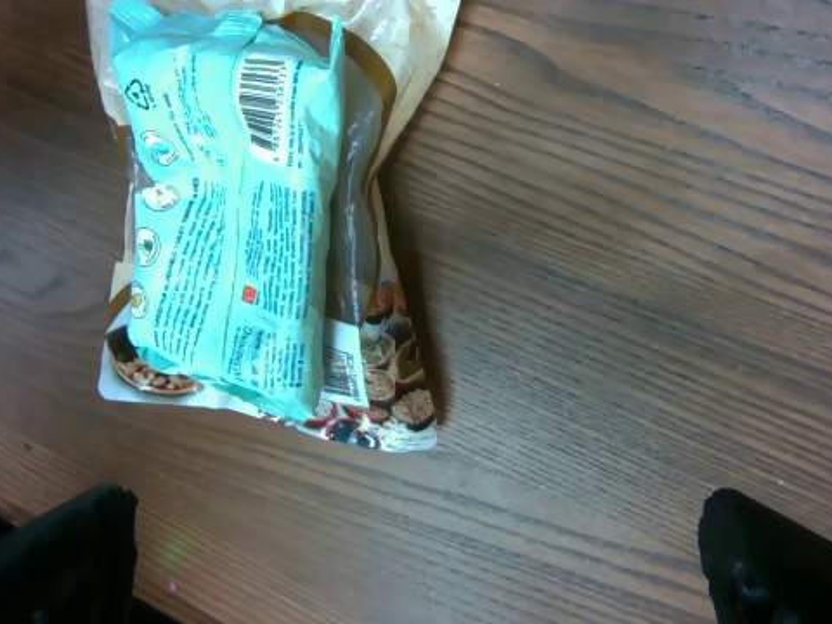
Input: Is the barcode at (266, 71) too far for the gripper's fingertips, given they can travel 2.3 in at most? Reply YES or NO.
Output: YES
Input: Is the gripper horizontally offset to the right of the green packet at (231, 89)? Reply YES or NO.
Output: YES
